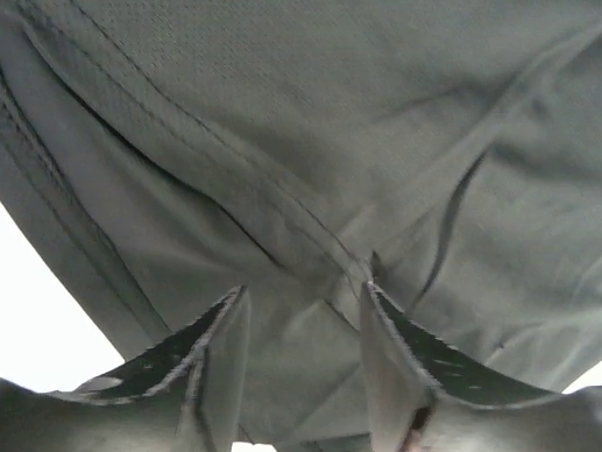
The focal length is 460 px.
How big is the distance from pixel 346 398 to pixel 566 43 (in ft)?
0.579

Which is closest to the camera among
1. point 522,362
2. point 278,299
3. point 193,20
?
point 193,20

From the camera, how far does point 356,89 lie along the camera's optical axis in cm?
13.6

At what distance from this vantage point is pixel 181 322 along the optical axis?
15.7 cm

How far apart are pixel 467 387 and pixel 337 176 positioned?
0.298 ft

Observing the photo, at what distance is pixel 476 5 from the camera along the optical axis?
0.449ft

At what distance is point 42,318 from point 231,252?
5.9 cm

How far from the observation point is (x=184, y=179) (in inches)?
5.11

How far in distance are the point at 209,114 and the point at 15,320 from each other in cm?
8.3

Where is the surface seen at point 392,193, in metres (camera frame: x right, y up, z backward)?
(0.033, 0.011, -0.163)

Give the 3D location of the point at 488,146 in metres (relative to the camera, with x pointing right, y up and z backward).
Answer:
(0.070, 0.030, -0.169)

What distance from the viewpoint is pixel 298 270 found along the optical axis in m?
0.165

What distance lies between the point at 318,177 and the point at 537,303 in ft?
0.553

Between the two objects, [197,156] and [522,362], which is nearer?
[197,156]

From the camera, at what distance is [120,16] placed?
0.104 metres

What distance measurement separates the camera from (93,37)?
4.08 inches

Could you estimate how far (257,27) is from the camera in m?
0.116

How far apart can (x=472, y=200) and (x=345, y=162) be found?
6.4 centimetres

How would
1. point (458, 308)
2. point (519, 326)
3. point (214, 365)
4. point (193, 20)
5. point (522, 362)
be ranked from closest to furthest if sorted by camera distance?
point (214, 365)
point (193, 20)
point (458, 308)
point (519, 326)
point (522, 362)

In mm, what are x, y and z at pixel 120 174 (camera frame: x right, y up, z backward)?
(-48, 14, -122)

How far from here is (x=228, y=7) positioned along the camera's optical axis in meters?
0.111

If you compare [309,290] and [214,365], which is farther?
[309,290]

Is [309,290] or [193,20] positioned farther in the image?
[309,290]
